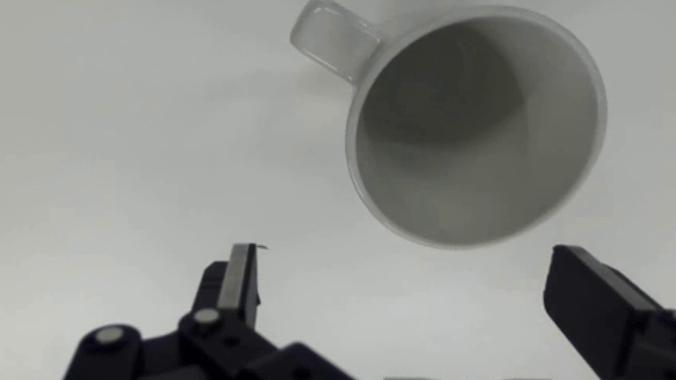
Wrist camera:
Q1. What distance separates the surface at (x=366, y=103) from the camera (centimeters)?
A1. 28.6 cm, roughly.

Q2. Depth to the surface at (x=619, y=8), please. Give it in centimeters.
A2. It's about 27.6 cm away.

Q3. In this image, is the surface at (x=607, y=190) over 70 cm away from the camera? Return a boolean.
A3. false

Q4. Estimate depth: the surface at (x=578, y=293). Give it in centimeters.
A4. About 14.8 cm.

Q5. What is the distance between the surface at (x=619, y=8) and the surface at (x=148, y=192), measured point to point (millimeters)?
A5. Just about 268 mm.

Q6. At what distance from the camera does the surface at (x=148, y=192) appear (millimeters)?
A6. That's 306 mm.

